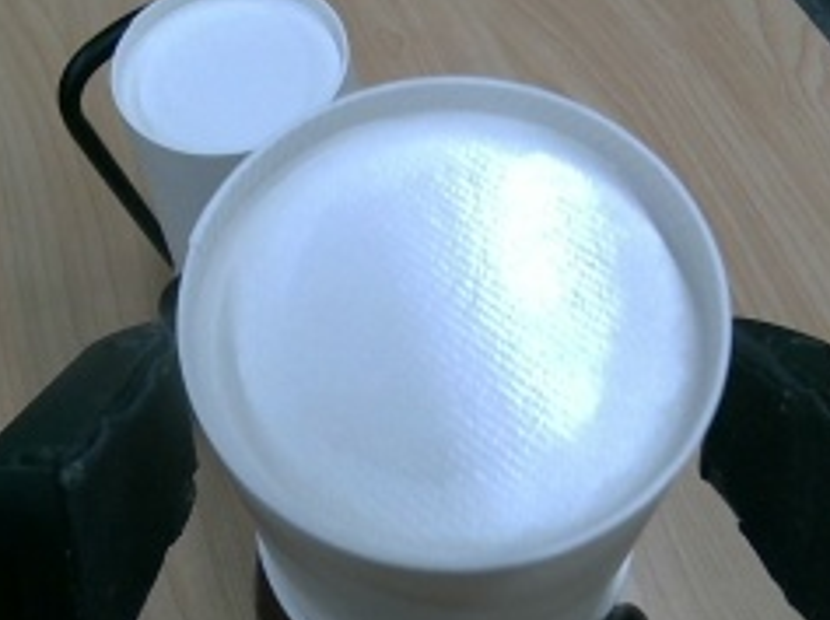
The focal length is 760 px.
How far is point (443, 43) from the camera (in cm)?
36.5
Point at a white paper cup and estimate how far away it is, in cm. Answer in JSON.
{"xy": [453, 313], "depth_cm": 8.6}
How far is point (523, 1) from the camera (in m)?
0.374
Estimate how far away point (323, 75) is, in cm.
17.4
